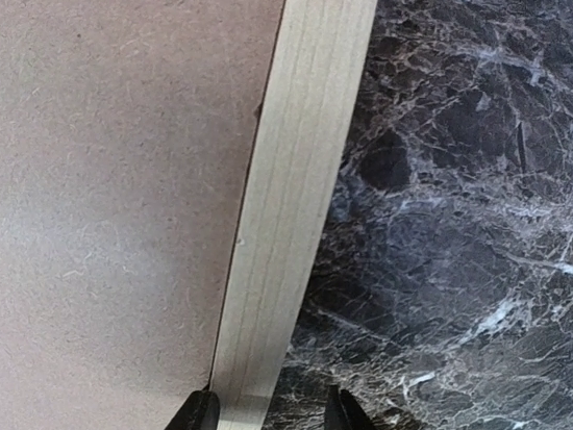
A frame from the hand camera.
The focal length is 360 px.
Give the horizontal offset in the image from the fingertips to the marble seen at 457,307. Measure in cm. 6.8 cm right
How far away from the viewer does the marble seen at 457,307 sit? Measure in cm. ~11.4 cm
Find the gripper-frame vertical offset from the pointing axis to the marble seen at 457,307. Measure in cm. 1.1 cm up
